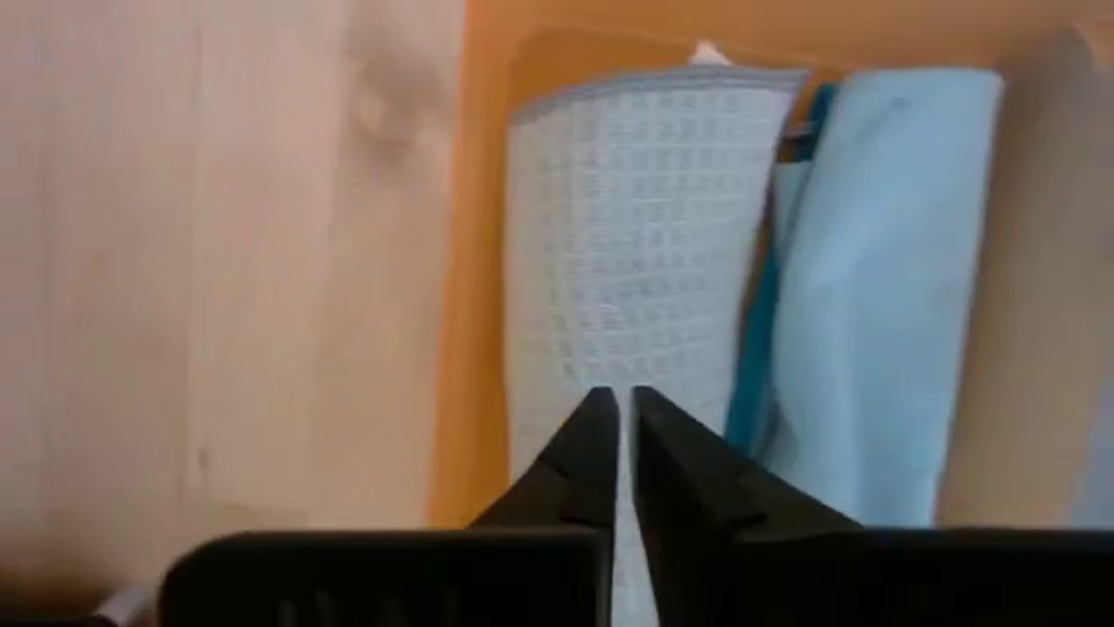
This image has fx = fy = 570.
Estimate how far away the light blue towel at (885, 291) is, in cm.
17.2
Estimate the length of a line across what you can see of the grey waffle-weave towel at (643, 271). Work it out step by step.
Actual span ≈ 7.4 cm
Opposite edges: (505, 271), (747, 271)
Span in the image = 747 - 505 = 242 px
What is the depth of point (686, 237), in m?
0.160
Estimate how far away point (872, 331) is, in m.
0.169
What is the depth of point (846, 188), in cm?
17.0
